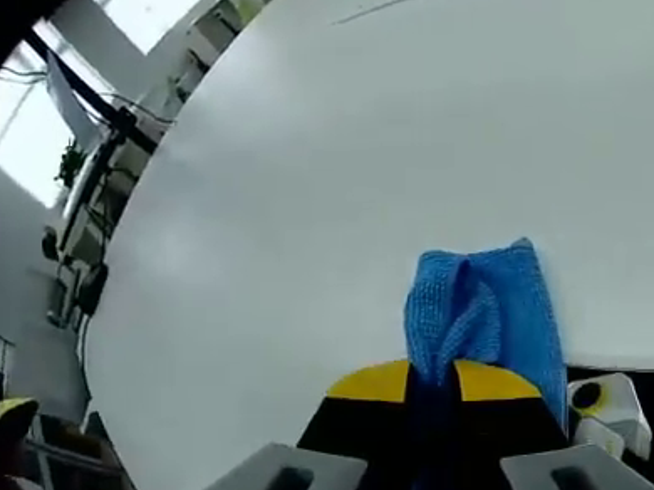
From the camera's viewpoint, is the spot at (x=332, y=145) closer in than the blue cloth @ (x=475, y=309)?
No.
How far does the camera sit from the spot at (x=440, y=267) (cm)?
12.0 cm.
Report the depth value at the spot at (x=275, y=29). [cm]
Approximately 53.1 cm.
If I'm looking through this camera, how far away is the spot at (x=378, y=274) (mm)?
169 mm.
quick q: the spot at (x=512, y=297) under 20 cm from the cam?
Yes.
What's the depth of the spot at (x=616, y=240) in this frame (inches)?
Somewhere near 4.0 in.
